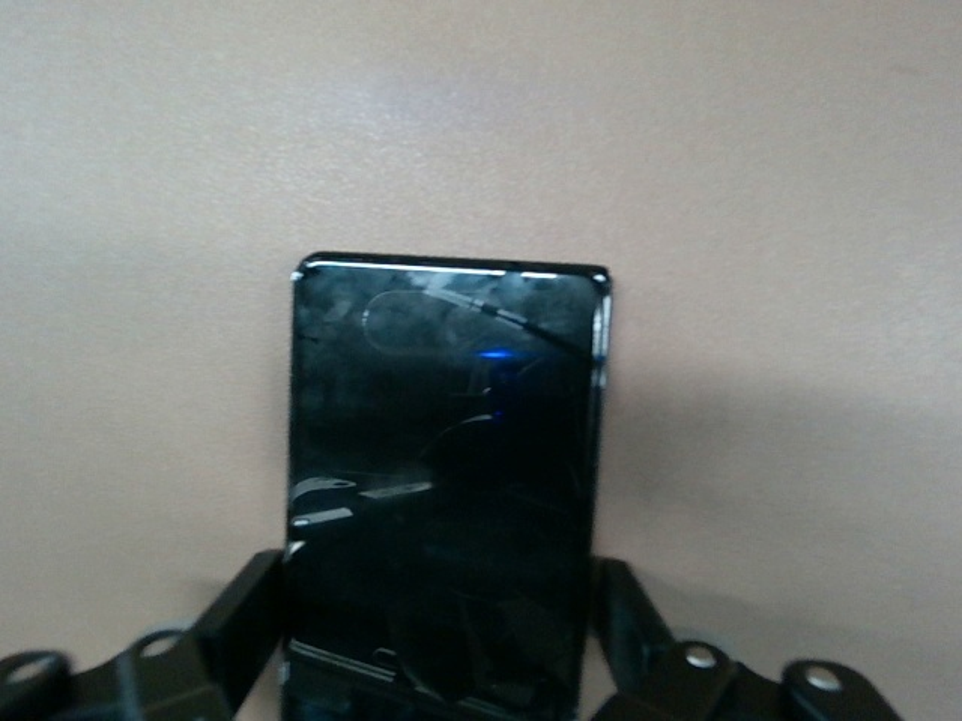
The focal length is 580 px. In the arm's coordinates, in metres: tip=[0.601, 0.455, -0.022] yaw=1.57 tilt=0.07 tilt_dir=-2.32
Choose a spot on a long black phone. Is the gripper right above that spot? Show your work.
Long black phone: pixel (447, 481)
Going straight down, the gripper lands at: (446, 574)
Error right in the picture ≈ 0.004 m
Error up in the picture ≈ 0.035 m
Picture right, in the arm's axes = (cos(yaw), sin(yaw)) = (cos(1.57), sin(1.57)) = (0.001, 1.000)
Picture up, in the arm's axes = (-sin(yaw), cos(yaw)) = (-1.000, 0.001)
Move = error right × picture right + error up × picture up = 0.004 × (0.001, 1.000) + 0.035 × (-1.000, 0.001) = (-0.035, 0.004) m
Goal = tip + move = (0.601, 0.455) + (-0.035, 0.004) = (0.566, 0.459) m
Length of the move = √((-0.035)² + 0.004²) = 0.035 m
Lined up (within 0.02 m)? 0.035 ≥ 0.02, so no
